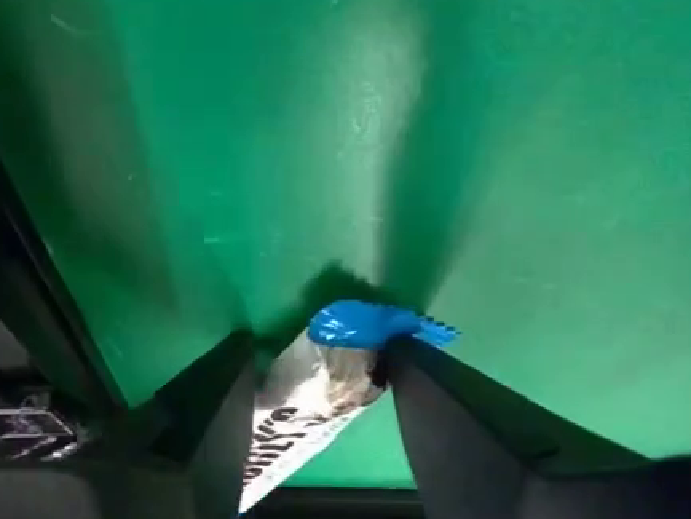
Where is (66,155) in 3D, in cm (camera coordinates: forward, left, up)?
(6.8, 3.9, 1.5)

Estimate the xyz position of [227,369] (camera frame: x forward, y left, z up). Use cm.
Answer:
(8.3, 1.9, -1.8)

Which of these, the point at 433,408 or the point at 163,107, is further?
the point at 433,408

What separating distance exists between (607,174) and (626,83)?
1.5 cm

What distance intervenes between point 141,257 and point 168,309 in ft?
0.05

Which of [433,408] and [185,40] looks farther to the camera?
[433,408]

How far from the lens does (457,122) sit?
0.07 meters

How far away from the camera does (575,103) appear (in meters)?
0.07

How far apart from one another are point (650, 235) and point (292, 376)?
68 mm

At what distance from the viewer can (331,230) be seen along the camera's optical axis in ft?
0.27

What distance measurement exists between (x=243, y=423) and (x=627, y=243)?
70mm

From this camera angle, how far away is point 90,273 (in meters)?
0.09

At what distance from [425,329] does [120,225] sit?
60mm

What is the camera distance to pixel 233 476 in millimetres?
78

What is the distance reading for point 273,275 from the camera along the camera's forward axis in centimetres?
9.0

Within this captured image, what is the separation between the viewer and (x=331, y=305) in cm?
9.4

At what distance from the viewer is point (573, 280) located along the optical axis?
9.6cm

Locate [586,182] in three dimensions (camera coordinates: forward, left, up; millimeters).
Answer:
(78, -34, 11)

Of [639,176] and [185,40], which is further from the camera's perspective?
[639,176]

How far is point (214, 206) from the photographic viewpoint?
78mm
